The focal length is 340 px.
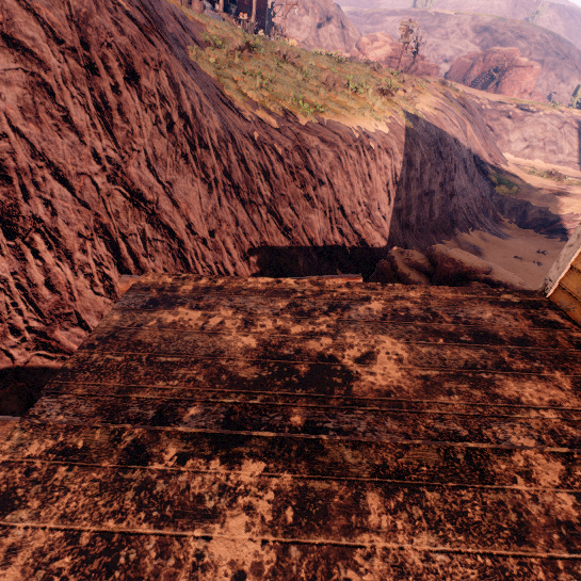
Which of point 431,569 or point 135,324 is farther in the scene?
point 135,324

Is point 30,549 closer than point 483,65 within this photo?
Yes

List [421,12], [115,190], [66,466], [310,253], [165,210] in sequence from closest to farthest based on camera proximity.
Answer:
[66,466] < [115,190] < [165,210] < [310,253] < [421,12]

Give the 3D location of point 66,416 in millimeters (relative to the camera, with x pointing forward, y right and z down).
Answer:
(2153, -1437, 813)

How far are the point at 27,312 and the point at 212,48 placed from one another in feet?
43.6

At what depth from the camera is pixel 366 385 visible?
246 centimetres

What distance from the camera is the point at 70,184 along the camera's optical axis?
7.52 metres

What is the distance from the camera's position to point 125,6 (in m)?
8.50

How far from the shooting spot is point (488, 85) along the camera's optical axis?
4279 cm

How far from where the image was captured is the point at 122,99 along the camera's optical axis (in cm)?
810

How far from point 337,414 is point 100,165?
26.5 ft

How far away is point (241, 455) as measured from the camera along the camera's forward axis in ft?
6.46

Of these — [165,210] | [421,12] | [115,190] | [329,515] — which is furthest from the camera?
[421,12]

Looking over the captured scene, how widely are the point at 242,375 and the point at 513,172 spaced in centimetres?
3092

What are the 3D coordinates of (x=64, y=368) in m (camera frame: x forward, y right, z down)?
(2.52, -1.68, 0.59)

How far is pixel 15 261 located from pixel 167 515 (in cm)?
736

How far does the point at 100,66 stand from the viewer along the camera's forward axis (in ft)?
25.9

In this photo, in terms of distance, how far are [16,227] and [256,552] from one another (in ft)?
26.4

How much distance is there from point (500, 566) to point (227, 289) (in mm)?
2921

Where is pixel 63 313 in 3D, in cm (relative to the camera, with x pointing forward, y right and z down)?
(708, -471, 51)

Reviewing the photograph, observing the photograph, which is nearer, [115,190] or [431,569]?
[431,569]

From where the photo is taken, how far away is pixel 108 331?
2.91 metres

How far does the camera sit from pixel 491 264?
11.3 meters
